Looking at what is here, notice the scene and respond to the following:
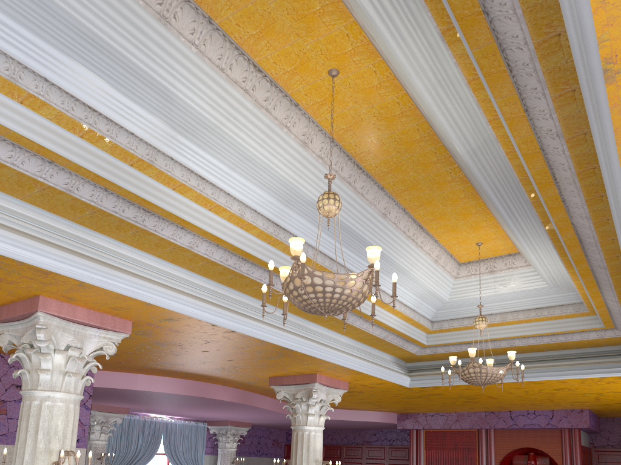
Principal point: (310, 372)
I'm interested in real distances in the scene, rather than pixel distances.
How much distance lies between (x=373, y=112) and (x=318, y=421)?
5.52 metres

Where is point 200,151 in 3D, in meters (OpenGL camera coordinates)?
(-0.96, 1.93, -4.54)

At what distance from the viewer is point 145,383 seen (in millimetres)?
9597

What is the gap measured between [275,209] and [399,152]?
1.41 m

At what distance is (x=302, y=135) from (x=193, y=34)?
1.38 meters

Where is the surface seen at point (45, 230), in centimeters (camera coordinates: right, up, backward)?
(-223, 119, -436)

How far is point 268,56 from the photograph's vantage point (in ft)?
13.6

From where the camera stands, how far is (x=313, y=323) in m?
7.76

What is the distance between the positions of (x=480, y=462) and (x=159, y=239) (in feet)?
37.6

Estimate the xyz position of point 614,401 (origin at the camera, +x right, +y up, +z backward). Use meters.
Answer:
(6.40, -0.62, -10.92)

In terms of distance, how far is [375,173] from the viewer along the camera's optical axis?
576 cm

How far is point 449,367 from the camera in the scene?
395 inches

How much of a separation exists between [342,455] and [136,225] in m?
14.9

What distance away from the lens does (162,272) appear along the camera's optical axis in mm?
5416

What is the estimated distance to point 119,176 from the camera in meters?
4.17

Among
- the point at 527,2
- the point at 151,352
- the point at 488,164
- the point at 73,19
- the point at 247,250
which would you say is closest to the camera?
the point at 527,2

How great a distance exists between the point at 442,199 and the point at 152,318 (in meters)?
3.69

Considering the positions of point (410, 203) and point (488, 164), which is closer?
point (488, 164)

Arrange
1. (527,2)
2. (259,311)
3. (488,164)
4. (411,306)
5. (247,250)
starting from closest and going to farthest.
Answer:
1. (527,2)
2. (488,164)
3. (247,250)
4. (259,311)
5. (411,306)

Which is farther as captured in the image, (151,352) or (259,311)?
(151,352)

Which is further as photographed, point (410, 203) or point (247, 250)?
point (410, 203)

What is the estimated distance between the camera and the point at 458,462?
14361 millimetres

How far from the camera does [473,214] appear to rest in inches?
260
